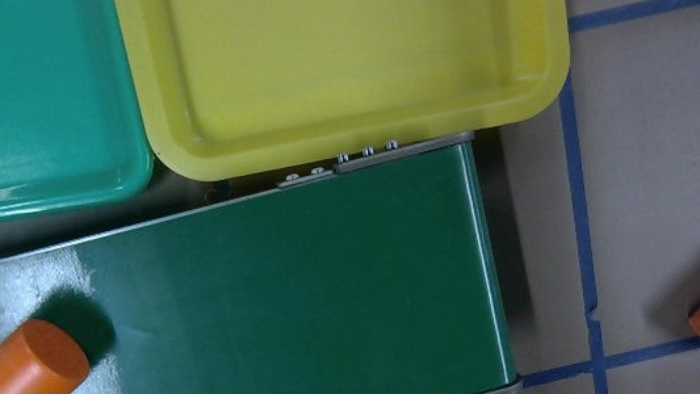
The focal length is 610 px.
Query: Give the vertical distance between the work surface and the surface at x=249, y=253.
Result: Its height is 0.068 meters.
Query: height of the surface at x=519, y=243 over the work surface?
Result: It's 0.000 meters up.
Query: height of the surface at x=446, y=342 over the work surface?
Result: Its height is 0.070 meters.
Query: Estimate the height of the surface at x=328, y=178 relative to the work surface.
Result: It's 0.067 meters up.
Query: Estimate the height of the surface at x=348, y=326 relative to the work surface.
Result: Its height is 0.069 meters.
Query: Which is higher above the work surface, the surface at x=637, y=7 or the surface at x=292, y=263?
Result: It's the surface at x=292, y=263.
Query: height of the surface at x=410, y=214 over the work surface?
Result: Its height is 0.068 meters.
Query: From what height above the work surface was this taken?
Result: The camera is at 0.414 meters.
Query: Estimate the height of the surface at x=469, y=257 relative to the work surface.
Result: Its height is 0.069 meters.
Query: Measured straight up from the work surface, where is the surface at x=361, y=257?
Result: It's 0.068 meters up.
